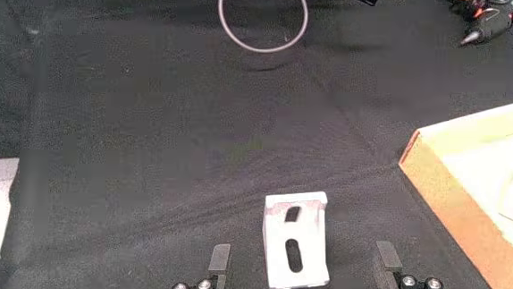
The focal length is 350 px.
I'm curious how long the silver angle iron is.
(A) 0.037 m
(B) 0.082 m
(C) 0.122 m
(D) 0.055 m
D

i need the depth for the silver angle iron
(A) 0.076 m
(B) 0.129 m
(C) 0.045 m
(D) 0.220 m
D

